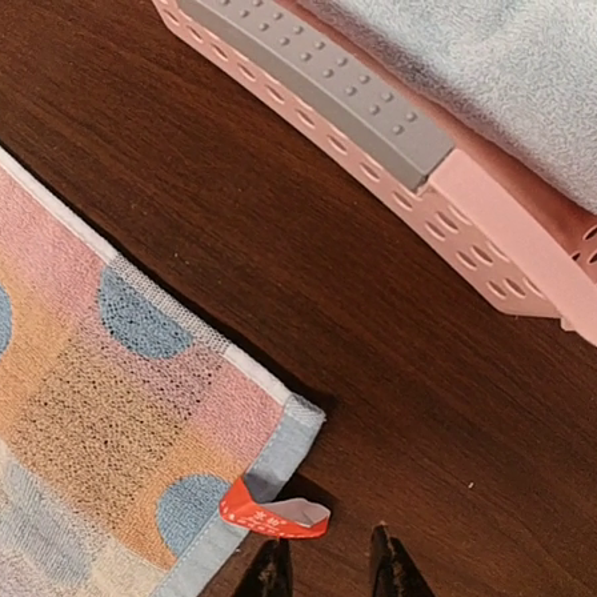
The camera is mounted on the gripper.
Q1. Which side of the image centre is crowded by the pink basket @ column 539, row 256, left or right?
A1. right

Q2. If the hand sits mid-frame, which side of it, left or right, has less room to spare because of the pink basket @ column 539, row 256?
A2. right

